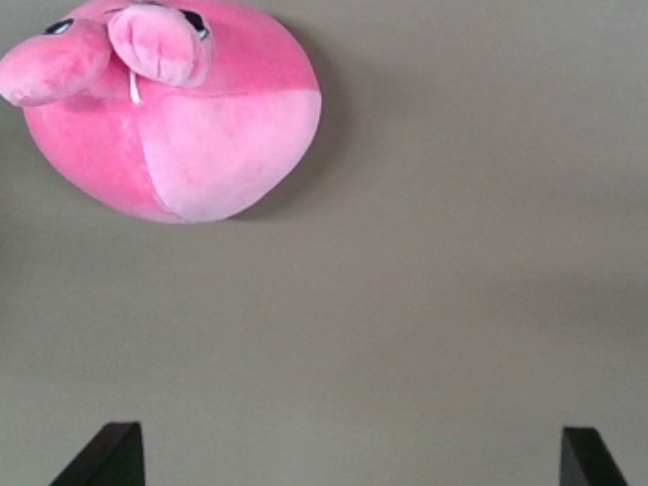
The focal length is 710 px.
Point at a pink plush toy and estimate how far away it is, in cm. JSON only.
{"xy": [171, 101], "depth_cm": 40.1}
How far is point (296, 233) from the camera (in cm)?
56.8
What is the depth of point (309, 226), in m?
0.567
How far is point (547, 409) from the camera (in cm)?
60.9
